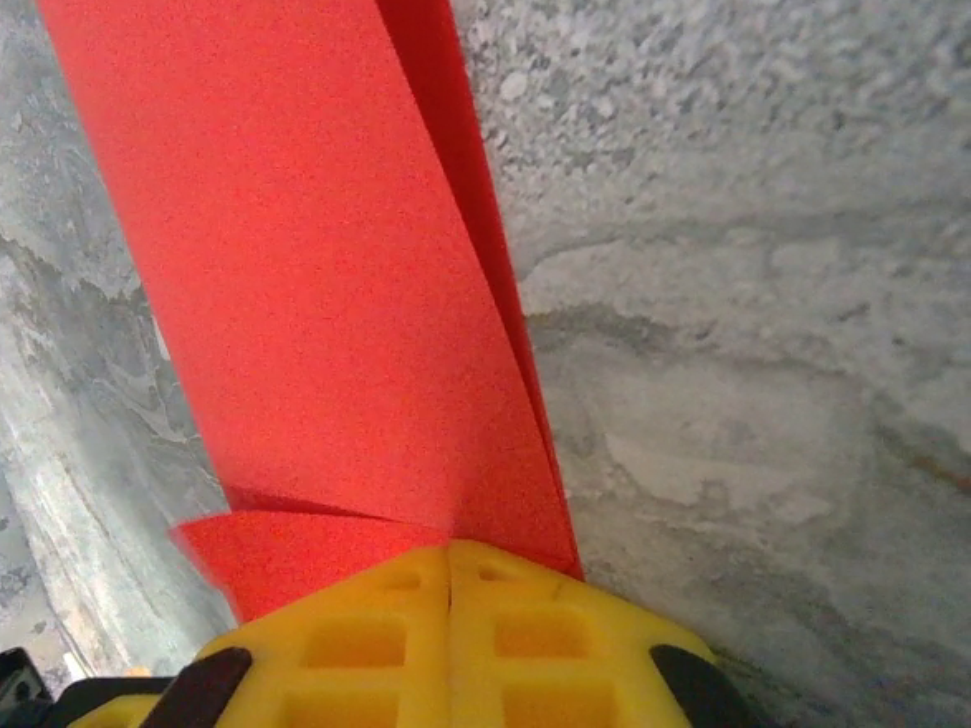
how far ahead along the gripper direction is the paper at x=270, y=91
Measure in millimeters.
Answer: 32 mm
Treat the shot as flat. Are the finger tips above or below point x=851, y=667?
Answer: above
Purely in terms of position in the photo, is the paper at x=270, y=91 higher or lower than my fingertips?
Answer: higher
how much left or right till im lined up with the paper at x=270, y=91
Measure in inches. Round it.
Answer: left 1 in
